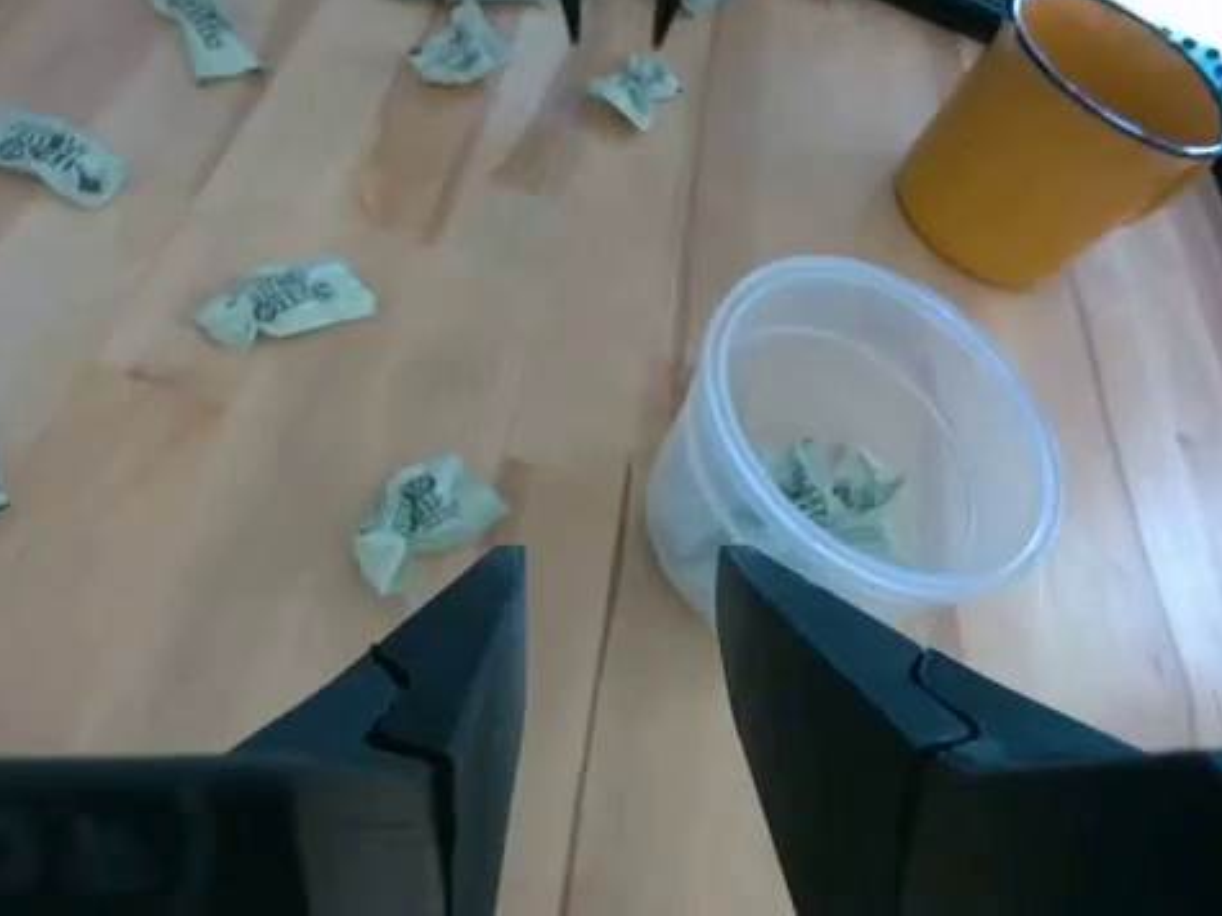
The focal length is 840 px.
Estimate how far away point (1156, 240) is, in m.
0.477
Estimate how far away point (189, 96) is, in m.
0.323
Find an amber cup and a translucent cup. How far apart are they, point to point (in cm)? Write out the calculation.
Amber cup: pixel (1084, 122), depth ≈ 33.1 cm
Translucent cup: pixel (842, 361), depth ≈ 27.2 cm
Offset in the image plane ≈ 15.5 cm
Depth offset = 33.1 - 27.2 = 5.9 cm
Straight-line distance = √(offset in the image plane² + depth offset²) = √(15.5² + 5.9²) = 16.6 cm
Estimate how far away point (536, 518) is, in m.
0.274
